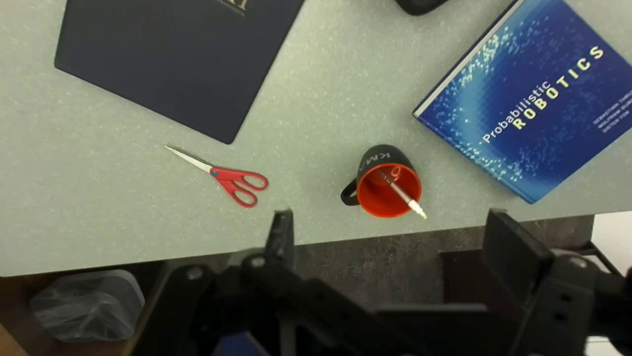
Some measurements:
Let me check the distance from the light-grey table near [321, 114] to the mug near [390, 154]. Just about 12.0 cm.
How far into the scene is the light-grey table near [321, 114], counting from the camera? The camera is 54.3 cm from the light-grey table near [321, 114].
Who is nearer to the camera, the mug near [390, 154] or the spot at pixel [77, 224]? The mug near [390, 154], I think.
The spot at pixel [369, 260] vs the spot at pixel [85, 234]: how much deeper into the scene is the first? I'd say 96.6 cm.
